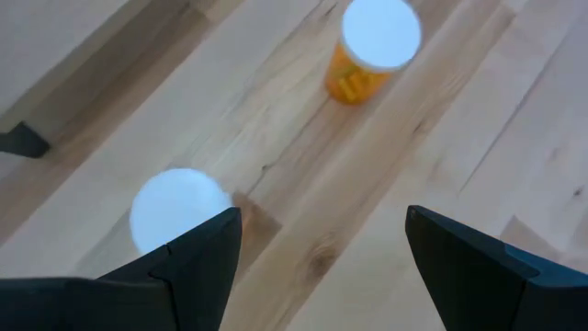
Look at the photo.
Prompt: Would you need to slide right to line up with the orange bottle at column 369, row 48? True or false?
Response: True.

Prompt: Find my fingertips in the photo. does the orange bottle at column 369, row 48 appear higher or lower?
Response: Higher.

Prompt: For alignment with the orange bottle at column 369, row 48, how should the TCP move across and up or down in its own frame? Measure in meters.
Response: right 0.029 and up 0.062

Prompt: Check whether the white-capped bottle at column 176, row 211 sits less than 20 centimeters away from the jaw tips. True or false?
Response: True.

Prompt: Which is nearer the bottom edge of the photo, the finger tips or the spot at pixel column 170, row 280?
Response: The spot at pixel column 170, row 280.

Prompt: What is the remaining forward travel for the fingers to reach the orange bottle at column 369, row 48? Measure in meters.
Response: 0.075

